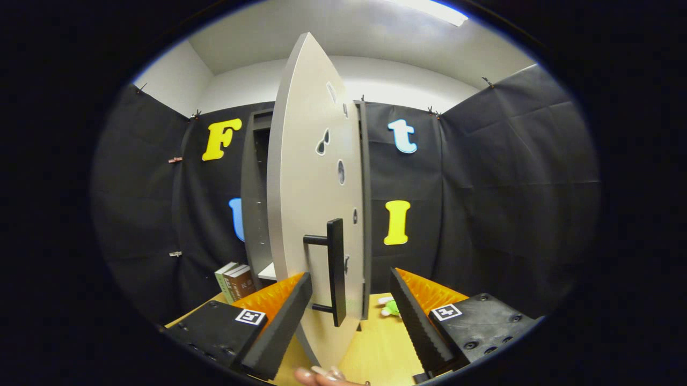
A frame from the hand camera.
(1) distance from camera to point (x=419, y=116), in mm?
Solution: 1159 millimeters
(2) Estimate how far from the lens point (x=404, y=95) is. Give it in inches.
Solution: 46.5 inches
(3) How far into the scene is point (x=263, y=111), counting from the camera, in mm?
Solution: 489 millimeters
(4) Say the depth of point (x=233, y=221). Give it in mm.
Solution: 850 millimeters
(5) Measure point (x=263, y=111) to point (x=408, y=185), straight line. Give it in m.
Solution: 0.962 meters
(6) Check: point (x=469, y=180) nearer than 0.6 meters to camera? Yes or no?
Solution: no
